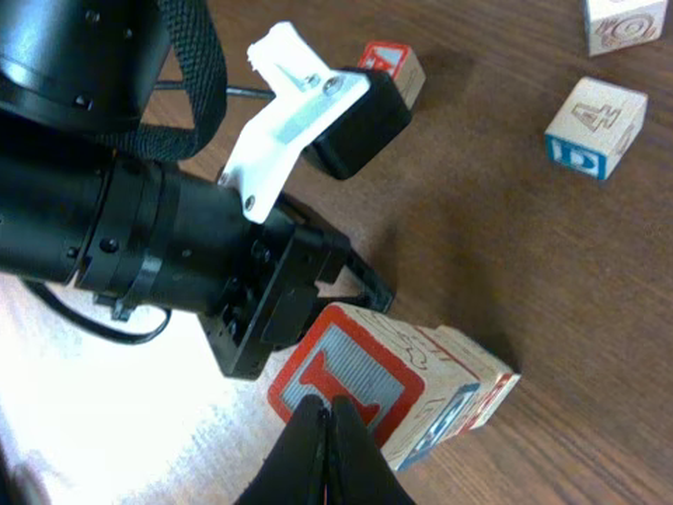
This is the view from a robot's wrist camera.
less depth (the surface at <23, 480> vs the surface at <576, 75>): the surface at <576, 75>
depth of the surface at <607, 338>: 20.9 cm
the surface at <115, 293> camera range: 16.5 cm
